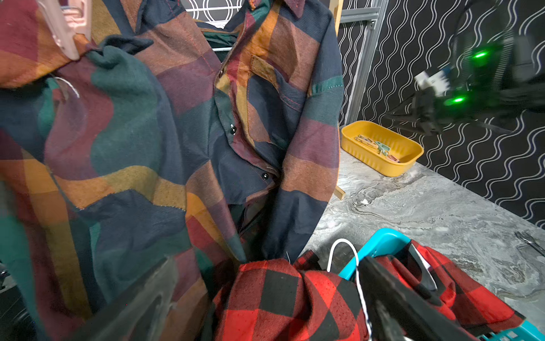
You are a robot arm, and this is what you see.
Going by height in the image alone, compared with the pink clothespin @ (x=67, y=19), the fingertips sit lower.
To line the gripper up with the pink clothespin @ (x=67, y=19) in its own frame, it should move 13.0 centimetres left and 10.9 centimetres up.
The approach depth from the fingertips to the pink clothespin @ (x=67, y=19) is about 8.6 centimetres.
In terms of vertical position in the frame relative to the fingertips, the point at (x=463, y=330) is further down.
